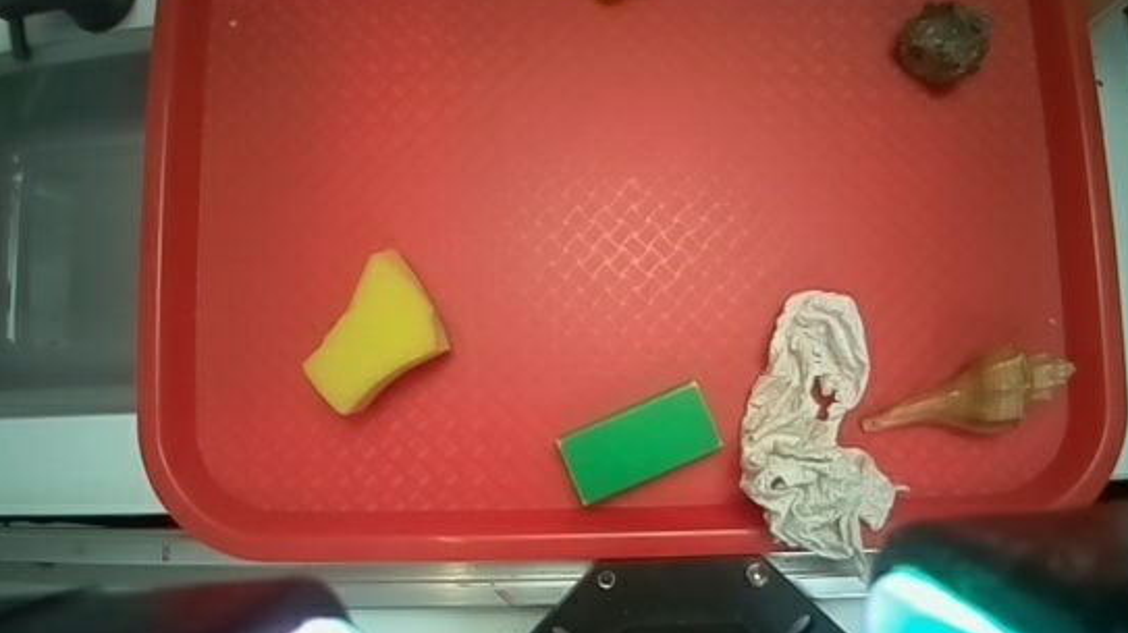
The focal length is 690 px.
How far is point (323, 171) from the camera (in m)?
0.293
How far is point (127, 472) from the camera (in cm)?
29.8
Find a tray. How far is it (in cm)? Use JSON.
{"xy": [202, 185], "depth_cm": 29.1}
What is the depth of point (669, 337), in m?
0.291
